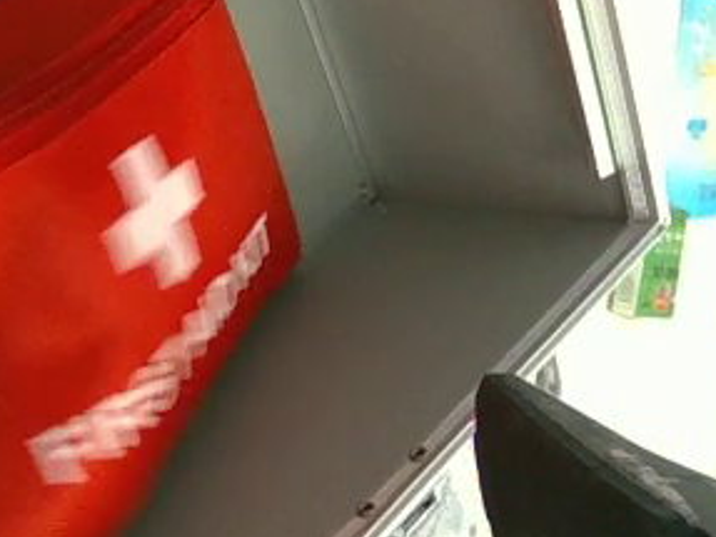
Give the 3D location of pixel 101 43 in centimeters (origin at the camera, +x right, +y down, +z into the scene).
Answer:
(-6.8, -5.9, 25.0)

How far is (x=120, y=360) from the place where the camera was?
25.4cm

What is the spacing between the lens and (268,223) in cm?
30.7

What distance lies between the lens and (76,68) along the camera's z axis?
0.801 feet

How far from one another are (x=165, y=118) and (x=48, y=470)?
9.9cm

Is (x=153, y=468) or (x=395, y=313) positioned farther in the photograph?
(x=395, y=313)

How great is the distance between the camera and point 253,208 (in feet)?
0.976

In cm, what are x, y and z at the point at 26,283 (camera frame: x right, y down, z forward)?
(-8.2, 0.4, 23.3)

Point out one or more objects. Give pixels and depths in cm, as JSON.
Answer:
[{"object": "pouch", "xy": [13, 320], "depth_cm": 23.3}]

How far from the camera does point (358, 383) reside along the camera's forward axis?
0.930 ft

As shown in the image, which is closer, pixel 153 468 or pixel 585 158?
pixel 153 468

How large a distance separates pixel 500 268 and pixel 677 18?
0.285 meters

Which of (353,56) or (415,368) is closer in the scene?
(415,368)

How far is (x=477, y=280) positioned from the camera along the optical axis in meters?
0.308

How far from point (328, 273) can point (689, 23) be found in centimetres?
29.3

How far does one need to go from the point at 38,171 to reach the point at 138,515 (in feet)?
0.322

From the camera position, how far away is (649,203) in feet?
0.992

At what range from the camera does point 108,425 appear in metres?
0.251
